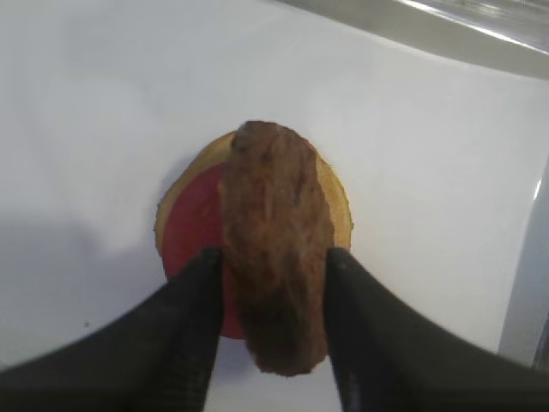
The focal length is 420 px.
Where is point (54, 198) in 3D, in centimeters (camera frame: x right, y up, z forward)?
(-11.4, -0.3, 21.6)

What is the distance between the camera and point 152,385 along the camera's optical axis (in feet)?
0.185

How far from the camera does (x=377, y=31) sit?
0.220 metres

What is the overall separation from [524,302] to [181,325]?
207mm

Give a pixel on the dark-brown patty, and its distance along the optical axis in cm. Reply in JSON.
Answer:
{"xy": [276, 250], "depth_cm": 11.0}

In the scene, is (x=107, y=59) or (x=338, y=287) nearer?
(x=338, y=287)

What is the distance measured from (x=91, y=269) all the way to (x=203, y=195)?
76mm

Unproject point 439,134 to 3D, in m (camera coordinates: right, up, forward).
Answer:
(0.086, 0.031, 0.222)

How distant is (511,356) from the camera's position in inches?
8.63

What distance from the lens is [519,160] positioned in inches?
8.76

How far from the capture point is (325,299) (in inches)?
4.68

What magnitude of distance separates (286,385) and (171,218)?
106mm

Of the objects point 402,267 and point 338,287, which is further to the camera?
point 402,267

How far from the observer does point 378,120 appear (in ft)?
0.726

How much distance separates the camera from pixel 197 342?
0.089 m

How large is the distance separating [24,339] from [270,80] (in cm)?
18.3

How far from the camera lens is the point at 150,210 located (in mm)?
217
